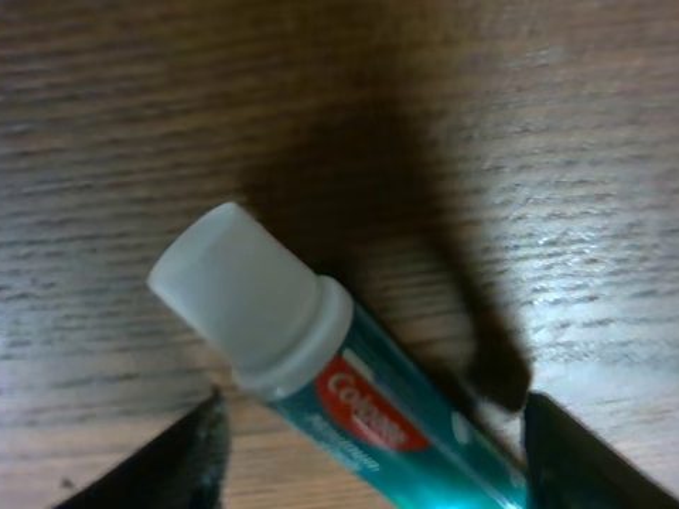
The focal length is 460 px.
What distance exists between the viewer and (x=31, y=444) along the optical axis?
104 millimetres

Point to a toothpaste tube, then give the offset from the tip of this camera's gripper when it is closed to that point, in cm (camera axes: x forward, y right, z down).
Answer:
(338, 382), offset (-3.0, -0.5, -1.7)

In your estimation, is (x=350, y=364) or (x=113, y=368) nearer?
(x=350, y=364)

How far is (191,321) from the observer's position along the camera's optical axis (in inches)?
2.55

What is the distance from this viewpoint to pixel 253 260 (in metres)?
0.061

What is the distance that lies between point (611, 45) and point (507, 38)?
1.6 cm

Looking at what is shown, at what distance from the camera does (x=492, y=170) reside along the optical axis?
74mm

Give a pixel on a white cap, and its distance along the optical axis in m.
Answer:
(234,289), 0.061 m

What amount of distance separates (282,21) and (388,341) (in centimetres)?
5.0

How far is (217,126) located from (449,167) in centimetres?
3.7

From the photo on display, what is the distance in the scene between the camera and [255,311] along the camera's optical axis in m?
0.062

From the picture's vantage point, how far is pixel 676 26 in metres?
0.064

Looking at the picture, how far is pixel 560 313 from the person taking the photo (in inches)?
3.43

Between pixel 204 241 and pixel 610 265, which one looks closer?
pixel 204 241

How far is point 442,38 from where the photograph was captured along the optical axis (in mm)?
65

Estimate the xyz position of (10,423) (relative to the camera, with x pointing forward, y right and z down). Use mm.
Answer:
(101, -70, 36)

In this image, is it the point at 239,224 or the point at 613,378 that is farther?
the point at 613,378

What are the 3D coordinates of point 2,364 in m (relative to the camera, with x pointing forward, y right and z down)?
(0.093, -0.066, 0.022)

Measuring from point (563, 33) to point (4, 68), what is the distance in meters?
0.081
